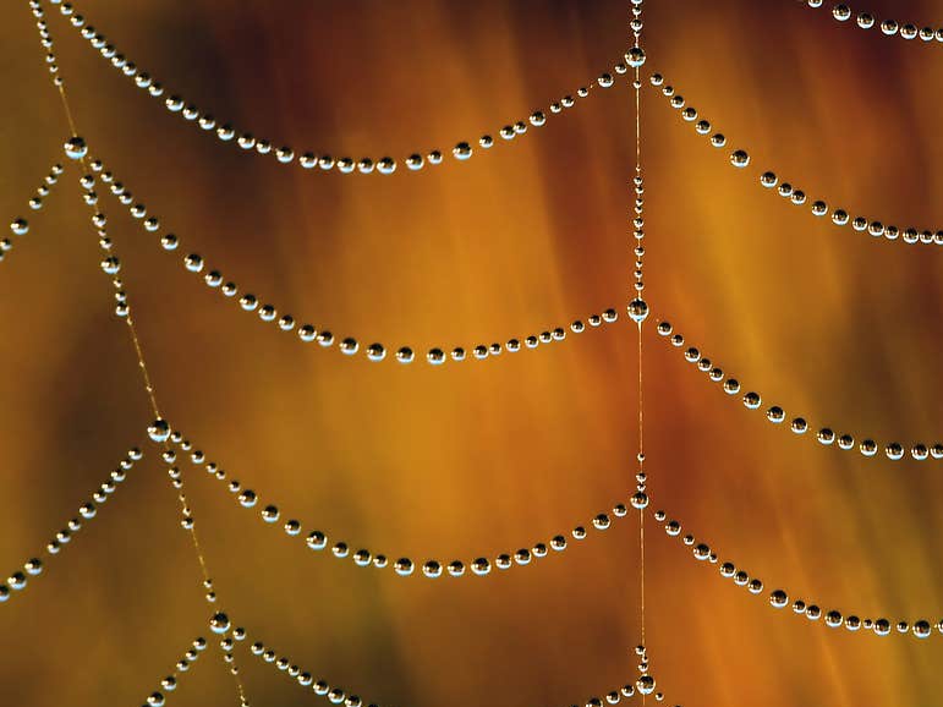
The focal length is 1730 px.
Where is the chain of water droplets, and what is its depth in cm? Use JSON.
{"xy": [312, 329], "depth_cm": 6.4}
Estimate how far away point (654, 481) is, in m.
0.068
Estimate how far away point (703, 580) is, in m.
0.069
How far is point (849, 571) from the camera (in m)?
0.068
